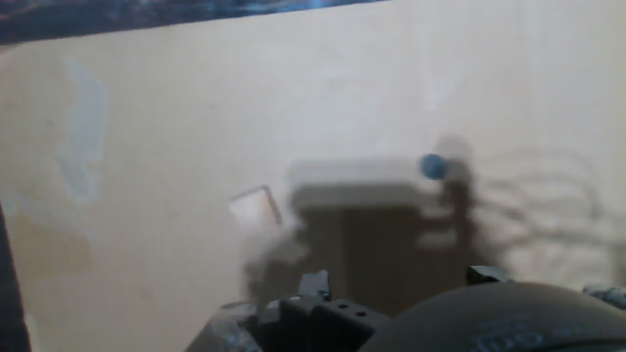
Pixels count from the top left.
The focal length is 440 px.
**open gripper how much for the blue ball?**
Around 2.1 cm, I'd say.

